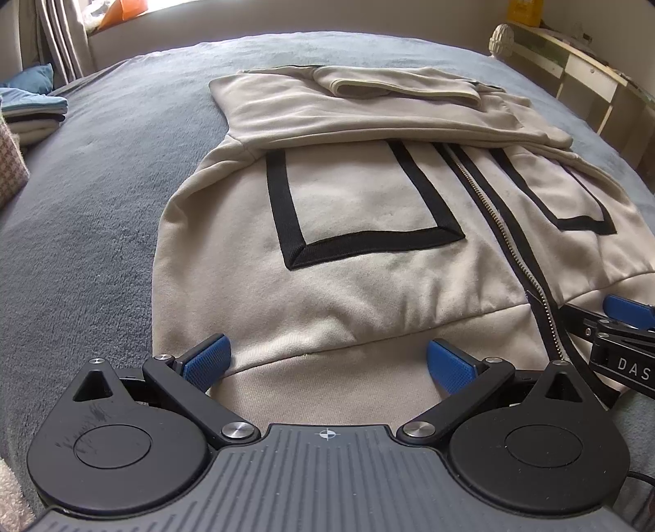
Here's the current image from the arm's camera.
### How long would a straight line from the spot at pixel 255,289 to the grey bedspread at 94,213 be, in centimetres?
about 16.6 centimeters

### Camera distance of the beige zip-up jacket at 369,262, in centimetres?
about 16.6 centimeters

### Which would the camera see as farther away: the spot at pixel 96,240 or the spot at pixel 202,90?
the spot at pixel 202,90

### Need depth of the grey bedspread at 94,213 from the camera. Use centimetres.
about 19.4 centimeters

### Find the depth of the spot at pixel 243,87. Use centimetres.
about 29.3 centimeters

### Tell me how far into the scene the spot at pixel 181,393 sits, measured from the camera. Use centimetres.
about 7.2 centimeters

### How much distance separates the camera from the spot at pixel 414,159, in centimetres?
about 23.8 centimeters

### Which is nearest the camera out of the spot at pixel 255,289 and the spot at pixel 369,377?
the spot at pixel 369,377

